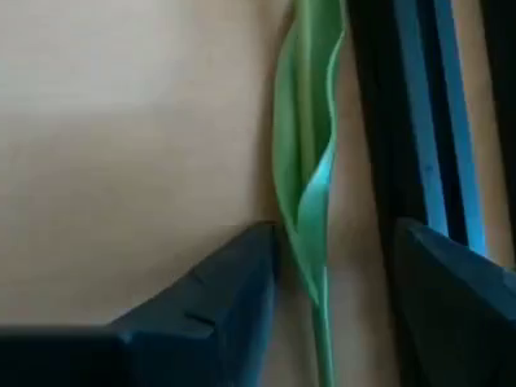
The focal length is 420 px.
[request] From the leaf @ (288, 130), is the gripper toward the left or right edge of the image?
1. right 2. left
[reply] 1. right
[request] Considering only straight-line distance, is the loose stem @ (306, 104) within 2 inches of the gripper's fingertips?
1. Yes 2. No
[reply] 1. Yes
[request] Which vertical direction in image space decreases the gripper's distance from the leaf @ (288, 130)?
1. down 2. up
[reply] 2. up
